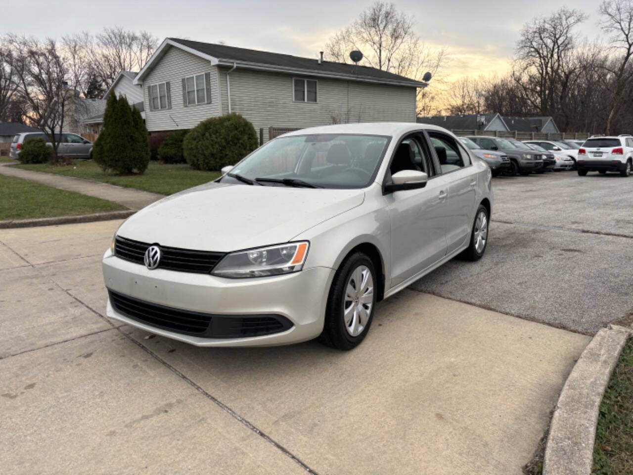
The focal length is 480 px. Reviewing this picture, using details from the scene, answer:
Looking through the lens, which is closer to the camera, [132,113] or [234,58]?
[132,113]

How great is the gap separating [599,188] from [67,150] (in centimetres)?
2394

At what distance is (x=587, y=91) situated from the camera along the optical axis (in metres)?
58.8

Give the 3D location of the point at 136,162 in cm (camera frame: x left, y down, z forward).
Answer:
(599, -251, 1616)

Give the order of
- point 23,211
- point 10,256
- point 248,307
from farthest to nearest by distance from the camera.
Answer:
point 23,211
point 10,256
point 248,307

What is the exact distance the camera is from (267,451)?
2.50 meters

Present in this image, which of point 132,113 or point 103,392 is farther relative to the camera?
point 132,113

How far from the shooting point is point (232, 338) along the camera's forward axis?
3.02 meters

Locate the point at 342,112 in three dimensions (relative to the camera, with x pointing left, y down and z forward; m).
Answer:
(-1.40, -6.61, 25.66)

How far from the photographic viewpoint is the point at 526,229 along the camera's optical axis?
315 inches

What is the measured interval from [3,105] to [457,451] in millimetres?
70314

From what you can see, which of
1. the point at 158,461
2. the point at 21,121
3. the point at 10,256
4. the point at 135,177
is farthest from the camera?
the point at 21,121

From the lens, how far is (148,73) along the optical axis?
2678 centimetres

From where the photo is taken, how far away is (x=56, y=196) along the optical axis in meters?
11.0

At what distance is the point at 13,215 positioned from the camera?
8539 millimetres

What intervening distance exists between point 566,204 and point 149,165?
57.6 ft

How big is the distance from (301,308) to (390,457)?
1.02 meters

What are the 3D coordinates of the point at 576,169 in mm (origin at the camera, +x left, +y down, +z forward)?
(-12037, -3127, 22453)

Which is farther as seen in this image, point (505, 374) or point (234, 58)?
point (234, 58)

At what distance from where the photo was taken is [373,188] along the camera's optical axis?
3.85 meters

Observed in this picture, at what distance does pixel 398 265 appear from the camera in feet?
13.3

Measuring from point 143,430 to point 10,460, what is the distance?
0.63m

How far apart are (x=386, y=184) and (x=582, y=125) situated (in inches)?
2647
